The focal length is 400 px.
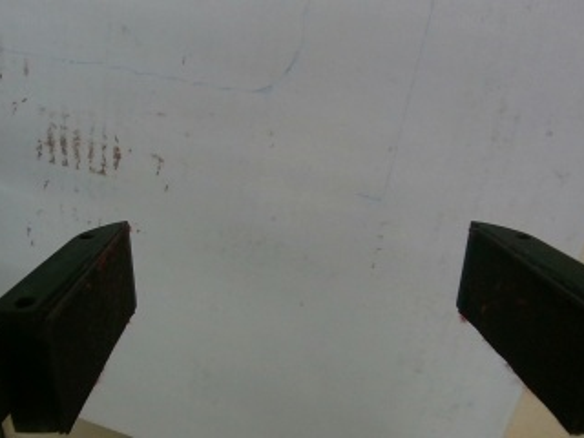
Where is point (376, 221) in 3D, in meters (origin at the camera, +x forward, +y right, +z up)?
(0.261, 0.054, -0.002)

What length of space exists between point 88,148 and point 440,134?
24.3cm

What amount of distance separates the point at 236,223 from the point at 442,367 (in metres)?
0.17

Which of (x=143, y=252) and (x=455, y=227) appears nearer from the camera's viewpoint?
(x=455, y=227)

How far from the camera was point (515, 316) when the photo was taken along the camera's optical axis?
8.3cm

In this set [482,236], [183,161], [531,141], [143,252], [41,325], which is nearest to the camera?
[41,325]

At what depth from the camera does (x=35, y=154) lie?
0.29 m

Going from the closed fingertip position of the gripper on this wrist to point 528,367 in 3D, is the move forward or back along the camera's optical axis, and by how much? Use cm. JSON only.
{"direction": "back", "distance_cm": 3.2}

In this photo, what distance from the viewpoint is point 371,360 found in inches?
11.14

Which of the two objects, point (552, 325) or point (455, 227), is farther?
point (455, 227)

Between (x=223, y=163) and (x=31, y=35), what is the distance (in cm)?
17.2

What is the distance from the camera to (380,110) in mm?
246

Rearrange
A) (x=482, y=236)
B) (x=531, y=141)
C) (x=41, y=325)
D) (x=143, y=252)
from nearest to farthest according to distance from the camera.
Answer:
(x=41, y=325) < (x=482, y=236) < (x=531, y=141) < (x=143, y=252)

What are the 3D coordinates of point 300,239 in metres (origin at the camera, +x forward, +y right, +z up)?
(0.271, 0.005, -0.014)

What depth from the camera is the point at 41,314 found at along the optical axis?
0.191ft

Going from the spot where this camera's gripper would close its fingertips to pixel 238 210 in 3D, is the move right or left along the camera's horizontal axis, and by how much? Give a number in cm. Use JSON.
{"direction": "left", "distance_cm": 3.7}

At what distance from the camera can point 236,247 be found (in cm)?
27.9

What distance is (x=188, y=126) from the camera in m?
0.27

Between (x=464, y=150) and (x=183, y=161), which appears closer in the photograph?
(x=464, y=150)

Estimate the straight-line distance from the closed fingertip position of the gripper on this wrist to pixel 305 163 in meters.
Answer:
0.15

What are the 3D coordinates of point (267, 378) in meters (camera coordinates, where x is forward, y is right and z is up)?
(0.300, -0.019, -0.121)

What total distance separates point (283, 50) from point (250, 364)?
8.77 inches

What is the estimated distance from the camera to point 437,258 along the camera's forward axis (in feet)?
0.85

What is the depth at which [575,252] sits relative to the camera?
0.816 feet

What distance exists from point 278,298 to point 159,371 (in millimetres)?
123

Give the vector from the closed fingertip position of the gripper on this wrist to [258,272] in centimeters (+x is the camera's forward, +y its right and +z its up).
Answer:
(16.8, -2.4, -3.2)

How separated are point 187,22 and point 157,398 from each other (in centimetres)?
28.9
